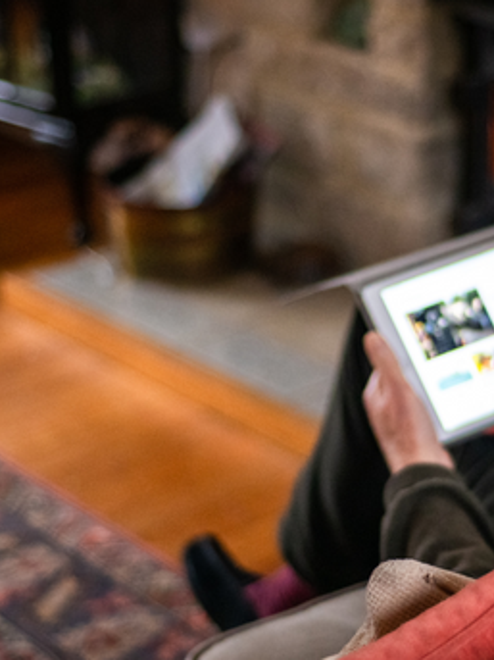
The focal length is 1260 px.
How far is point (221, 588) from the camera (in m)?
1.748
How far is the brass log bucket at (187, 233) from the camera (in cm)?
277.1
